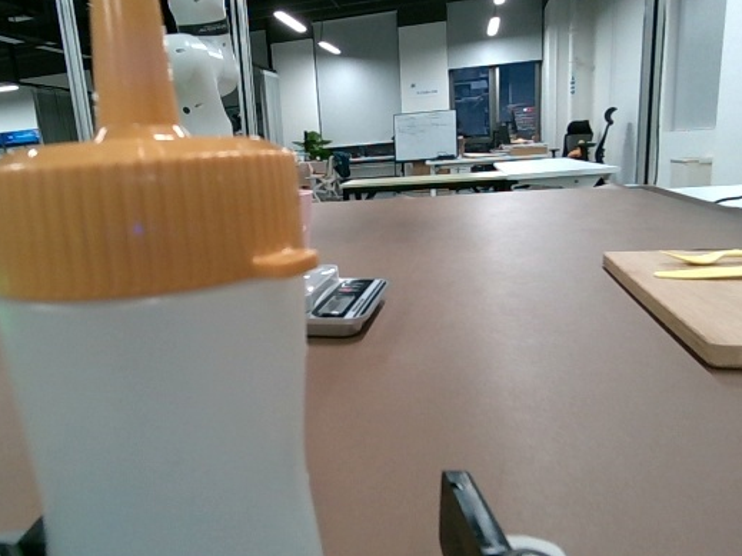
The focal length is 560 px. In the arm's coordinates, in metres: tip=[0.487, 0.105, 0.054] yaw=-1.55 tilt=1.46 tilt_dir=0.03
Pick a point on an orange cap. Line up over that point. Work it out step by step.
Orange cap: pixel (149, 209)
Where the gripper would land: below the picture
Offset right in the picture ≈ -0.002 m
Offset up in the picture ≈ -0.079 m (measured in the arm's xy plane; from this camera angle, the point appears above the landing spot)
Picture right, in the arm's axes = (cos(yaw), sin(yaw)) = (cos(-1.55), sin(-1.55)) = (0.021, -1.000)
Picture up, in the arm's axes = (-sin(yaw), cos(yaw)) = (1.000, 0.021)
Move = offset right × picture right + offset up × picture up = -0.002 × (0.021, -1.000) + (-0.079) × (1.000, 0.021) = (-0.079, 0.000) m
New position = tip + move = (0.487, 0.105) + (-0.079, 0.000) = (0.408, 0.105) m
Distance to move = √((-0.079)² + 0.000²) = 0.079 m
Already lined up (within 0.02 m)? 0.079 ≥ 0.02, so no
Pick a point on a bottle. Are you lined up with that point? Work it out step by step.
Bottle: pixel (146, 256)
Where the gripper would land: below the picture
Offset right in the picture ≈ -0.003 m
Offset up in the picture ≈ -0.080 m (measured in the arm's xy plane; from this camera angle, the point appears above the landing spot)
Picture right, in the arm's axes = (cos(yaw), sin(yaw)) = (cos(-1.55), sin(-1.55)) = (0.021, -1.000)
Picture up, in the arm's axes = (-sin(yaw), cos(yaw)) = (1.000, 0.021)
Move = offset right × picture right + offset up × picture up = -0.003 × (0.021, -1.000) + (-0.080) × (1.000, 0.021) = (-0.080, 0.001) m
New position = tip + move = (0.487, 0.105) + (-0.080, 0.001) = (0.407, 0.106) m
Distance to move = √((-0.080)² + 0.001²) = 0.080 m
Lined up (within 0.02 m)? 0.080 ≥ 0.02, so no
